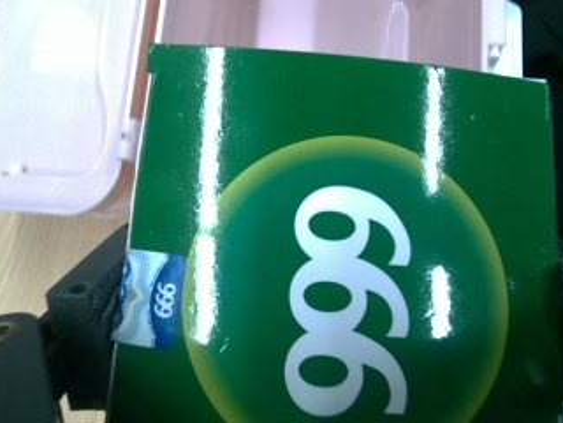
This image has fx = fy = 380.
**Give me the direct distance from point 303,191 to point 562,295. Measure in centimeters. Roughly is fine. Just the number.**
5

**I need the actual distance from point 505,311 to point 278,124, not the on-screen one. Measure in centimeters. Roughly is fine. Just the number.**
5

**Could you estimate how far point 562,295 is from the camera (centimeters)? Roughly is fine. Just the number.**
7

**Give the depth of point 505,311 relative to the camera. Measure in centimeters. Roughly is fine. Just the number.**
7

